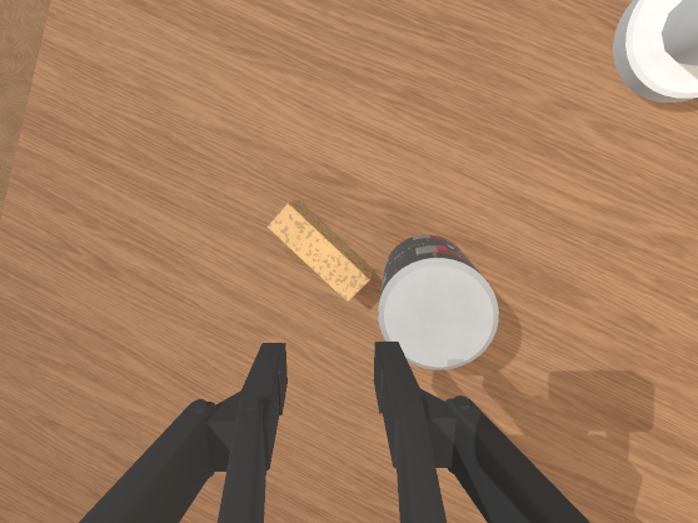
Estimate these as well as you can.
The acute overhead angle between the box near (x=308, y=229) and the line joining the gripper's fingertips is 43 deg.
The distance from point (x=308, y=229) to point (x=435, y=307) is 12cm.
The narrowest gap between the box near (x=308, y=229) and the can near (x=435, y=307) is 1cm.
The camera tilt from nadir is 14 deg.
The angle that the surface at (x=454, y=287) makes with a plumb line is 90 deg.
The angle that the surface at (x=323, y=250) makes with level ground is 0 deg.
